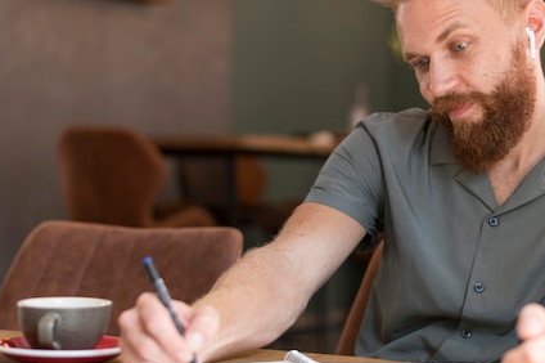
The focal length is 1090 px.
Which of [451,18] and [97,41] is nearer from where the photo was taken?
[451,18]

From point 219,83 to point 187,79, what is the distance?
298mm

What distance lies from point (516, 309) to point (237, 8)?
16.3ft

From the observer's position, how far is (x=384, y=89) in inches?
312

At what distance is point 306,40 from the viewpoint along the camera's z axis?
7.00 metres

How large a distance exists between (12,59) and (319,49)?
8.75ft

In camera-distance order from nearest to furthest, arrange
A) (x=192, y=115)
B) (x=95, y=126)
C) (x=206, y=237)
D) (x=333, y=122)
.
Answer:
(x=206, y=237)
(x=95, y=126)
(x=192, y=115)
(x=333, y=122)

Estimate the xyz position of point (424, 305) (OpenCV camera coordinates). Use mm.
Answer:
(235, 191, 1669)

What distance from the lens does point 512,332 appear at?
63.4 inches

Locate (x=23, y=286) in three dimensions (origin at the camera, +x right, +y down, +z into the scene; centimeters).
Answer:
(-45, 19, 197)

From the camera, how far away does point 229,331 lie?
136 cm

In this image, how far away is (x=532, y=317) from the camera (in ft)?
3.30

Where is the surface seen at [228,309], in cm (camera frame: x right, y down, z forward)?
(-6, 17, 141)

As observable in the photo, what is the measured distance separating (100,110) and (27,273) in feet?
11.5

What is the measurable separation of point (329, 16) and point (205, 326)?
241 inches

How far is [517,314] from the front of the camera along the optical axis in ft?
5.24

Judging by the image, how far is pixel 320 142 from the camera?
17.6 ft

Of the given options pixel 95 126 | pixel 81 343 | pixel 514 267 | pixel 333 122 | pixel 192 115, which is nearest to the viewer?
pixel 81 343

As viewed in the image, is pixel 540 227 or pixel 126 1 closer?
pixel 540 227

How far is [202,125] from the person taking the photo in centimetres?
617

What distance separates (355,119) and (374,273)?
14.5 ft

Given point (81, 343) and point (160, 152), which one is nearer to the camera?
point (81, 343)

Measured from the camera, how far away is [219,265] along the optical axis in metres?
1.89
